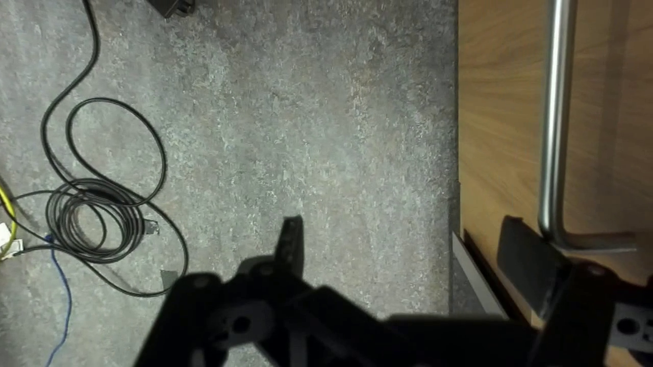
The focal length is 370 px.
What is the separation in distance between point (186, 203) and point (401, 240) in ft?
1.856

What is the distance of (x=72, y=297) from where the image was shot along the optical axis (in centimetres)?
109.1

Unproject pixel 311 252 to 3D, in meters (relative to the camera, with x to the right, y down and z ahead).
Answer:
(-0.044, 0.180, 0.985)

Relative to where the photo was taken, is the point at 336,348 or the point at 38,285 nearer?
the point at 336,348

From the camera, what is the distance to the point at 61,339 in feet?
3.721

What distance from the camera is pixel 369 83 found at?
853 mm

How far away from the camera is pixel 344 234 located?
3.155 feet

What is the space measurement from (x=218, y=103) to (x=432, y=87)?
1.641 ft

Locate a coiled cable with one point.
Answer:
(96, 219)

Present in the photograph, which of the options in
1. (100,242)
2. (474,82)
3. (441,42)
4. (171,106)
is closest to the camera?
(474,82)

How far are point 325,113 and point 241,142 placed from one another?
8.64 inches

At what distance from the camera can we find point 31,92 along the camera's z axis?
922 mm

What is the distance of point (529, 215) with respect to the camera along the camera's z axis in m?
0.449

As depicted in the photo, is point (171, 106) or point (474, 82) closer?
point (474, 82)

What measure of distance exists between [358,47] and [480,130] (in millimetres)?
355

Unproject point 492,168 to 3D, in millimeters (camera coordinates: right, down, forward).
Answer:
(250, -23, 570)

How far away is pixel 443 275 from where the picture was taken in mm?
970

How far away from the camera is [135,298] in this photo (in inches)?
42.29
